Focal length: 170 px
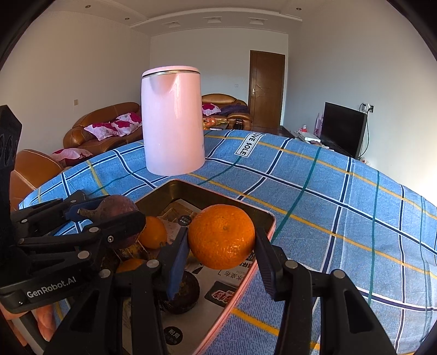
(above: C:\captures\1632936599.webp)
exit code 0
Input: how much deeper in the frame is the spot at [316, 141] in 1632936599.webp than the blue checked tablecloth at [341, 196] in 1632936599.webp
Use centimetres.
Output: 148.3
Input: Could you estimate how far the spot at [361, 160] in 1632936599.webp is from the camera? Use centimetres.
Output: 109.2
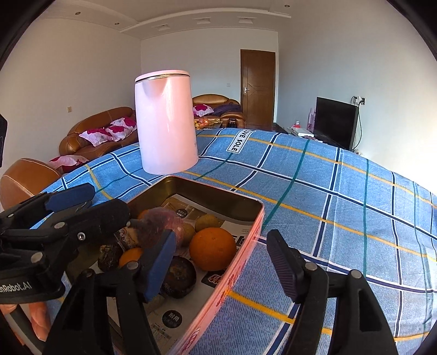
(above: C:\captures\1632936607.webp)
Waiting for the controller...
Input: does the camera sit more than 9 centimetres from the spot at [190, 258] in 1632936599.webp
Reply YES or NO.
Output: YES
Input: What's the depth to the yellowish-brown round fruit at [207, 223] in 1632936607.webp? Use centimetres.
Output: 19.1
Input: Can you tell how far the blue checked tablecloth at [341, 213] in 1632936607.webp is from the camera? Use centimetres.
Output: 22.4
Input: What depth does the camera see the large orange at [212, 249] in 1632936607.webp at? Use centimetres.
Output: 14.7
